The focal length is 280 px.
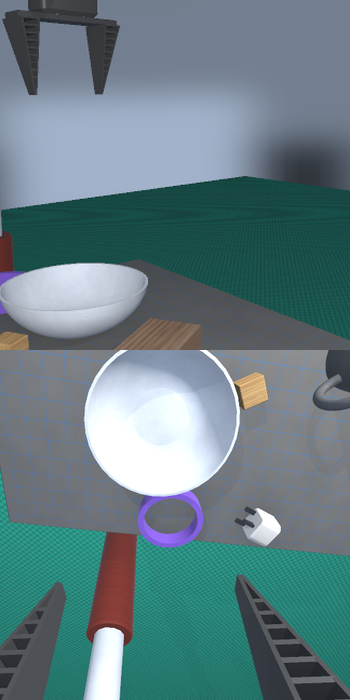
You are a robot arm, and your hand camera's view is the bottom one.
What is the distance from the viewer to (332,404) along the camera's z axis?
27.7 centimetres

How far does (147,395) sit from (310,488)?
0.256 meters

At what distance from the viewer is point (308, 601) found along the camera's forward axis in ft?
5.608

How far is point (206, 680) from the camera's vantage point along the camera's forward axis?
2.158 metres

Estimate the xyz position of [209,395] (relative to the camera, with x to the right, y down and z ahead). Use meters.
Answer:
(0.037, -0.142, 0.315)

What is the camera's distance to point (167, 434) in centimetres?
34.7

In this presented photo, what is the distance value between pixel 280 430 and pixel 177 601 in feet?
4.555

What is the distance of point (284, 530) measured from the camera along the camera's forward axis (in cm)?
45.3

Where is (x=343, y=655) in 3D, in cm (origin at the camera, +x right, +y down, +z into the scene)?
(116.2, 90.1, 206.7)

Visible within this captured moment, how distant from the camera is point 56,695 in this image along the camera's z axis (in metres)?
2.152

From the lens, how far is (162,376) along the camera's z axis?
0.310 m

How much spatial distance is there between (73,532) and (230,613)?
1022 mm

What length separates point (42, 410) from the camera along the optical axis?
1.056 ft

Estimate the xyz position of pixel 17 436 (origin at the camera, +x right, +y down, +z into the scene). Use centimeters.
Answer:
(-19.4, -10.9, 33.5)

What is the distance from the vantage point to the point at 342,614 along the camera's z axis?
179.9cm
